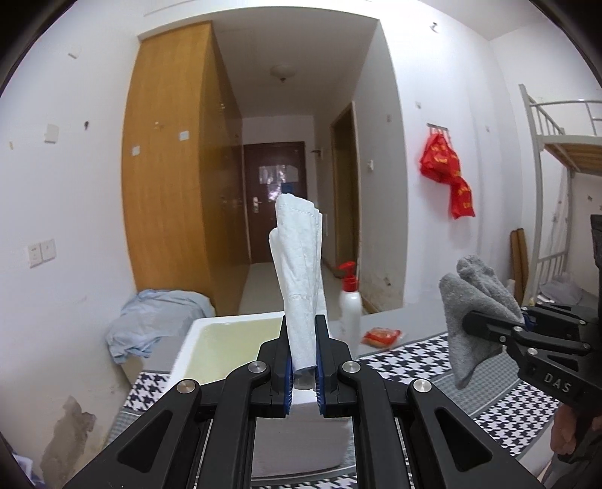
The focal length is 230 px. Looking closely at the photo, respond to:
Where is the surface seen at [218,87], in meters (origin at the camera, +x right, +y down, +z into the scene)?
(-0.737, -1.510, 1.493)

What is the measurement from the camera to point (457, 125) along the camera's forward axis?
1233 mm

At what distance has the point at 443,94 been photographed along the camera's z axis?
1157mm

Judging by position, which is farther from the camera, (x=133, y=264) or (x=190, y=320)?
(x=133, y=264)

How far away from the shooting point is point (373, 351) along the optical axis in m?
0.457

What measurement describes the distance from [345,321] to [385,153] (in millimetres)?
1515

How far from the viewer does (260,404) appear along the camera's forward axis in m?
0.066

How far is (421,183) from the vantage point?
1.310 m

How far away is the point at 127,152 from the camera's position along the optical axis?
3.518ft

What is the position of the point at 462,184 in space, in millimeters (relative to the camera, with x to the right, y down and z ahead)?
(1104, -535, 1264)

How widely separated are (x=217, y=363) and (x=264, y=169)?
3.747 m

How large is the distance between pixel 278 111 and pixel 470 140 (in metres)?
3.020

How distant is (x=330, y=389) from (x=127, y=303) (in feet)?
5.234

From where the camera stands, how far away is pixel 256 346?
31.7cm

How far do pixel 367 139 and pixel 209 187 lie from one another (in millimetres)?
1344

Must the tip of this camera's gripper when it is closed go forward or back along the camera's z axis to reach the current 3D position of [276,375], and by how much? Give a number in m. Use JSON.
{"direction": "back", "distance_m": 0.054}

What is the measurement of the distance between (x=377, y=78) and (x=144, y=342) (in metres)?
2.316

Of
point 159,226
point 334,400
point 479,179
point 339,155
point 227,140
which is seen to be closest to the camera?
point 334,400

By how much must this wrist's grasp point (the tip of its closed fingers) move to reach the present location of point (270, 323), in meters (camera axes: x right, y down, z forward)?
(-0.045, 0.051, 0.182)

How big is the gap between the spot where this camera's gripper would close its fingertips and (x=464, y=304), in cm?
12.5

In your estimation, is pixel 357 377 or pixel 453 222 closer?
pixel 357 377

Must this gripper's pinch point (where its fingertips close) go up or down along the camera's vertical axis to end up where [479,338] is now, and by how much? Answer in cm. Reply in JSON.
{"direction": "down", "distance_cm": 2.4}

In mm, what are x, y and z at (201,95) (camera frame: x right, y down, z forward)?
(-645, -1062, 1093)

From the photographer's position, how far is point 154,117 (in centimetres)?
104.8

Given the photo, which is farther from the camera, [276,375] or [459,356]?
[459,356]

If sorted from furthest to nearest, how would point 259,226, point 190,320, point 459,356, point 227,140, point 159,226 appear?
point 259,226 → point 227,140 → point 159,226 → point 190,320 → point 459,356

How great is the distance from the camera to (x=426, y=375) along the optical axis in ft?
1.168
